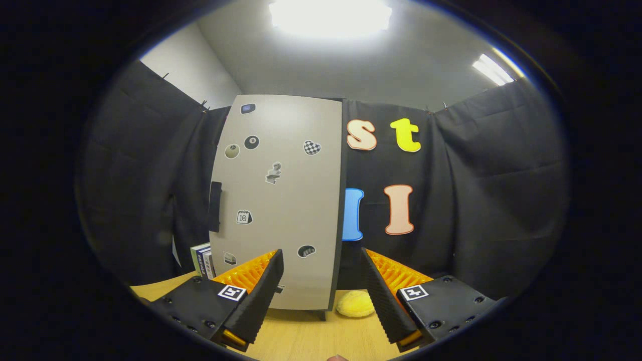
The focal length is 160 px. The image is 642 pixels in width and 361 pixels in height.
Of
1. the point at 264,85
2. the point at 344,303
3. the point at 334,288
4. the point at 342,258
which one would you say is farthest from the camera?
the point at 264,85

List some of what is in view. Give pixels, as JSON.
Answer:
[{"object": "shut cabinet door", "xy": [278, 200]}, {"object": "worktop", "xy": [306, 336]}, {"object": "dark handle", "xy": [215, 206]}]

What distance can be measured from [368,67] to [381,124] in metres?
1.28

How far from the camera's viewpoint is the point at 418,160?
33.35 inches

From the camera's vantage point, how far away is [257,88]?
1.94m

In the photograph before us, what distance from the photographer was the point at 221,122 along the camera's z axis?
0.93 m

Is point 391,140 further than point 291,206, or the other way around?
point 391,140

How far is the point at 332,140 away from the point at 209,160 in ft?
2.89

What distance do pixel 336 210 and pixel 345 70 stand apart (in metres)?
2.04

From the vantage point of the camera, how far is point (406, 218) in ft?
2.59

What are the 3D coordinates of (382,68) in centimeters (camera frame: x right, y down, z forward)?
(66.3, -160.7, 136.9)

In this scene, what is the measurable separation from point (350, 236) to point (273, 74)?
7.777ft

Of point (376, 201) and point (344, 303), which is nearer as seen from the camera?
point (344, 303)

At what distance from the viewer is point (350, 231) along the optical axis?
781 mm

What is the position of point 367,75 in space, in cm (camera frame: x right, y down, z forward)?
(51.3, -158.7, 153.9)

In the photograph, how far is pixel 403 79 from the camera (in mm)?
1461

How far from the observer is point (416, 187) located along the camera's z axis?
816mm

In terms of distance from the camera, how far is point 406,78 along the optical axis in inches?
55.70
